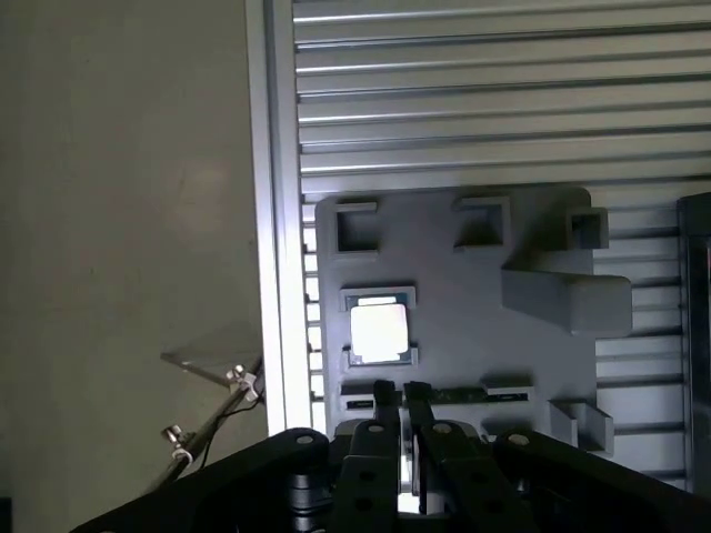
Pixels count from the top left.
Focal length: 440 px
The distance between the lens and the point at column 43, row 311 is 1200 mm.
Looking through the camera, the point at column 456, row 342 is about 341 mm away.
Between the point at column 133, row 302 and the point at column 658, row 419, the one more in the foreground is the point at column 658, row 419.
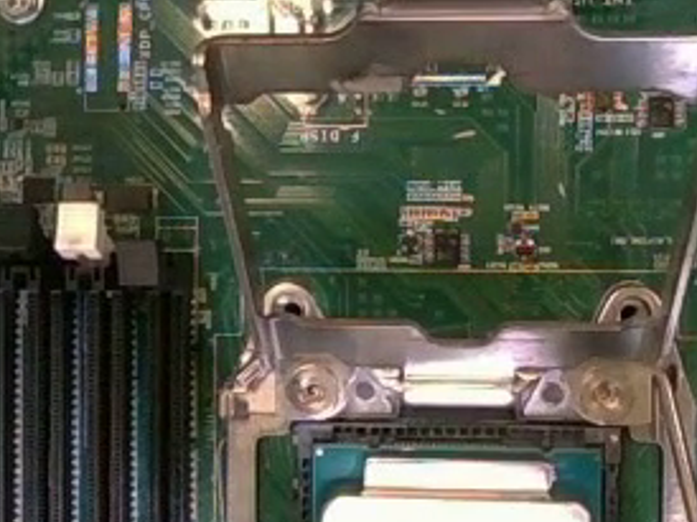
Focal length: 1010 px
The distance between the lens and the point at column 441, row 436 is 158 mm.
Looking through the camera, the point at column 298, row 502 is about 161 mm away.
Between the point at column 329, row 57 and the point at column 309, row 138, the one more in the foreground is the point at column 329, row 57.
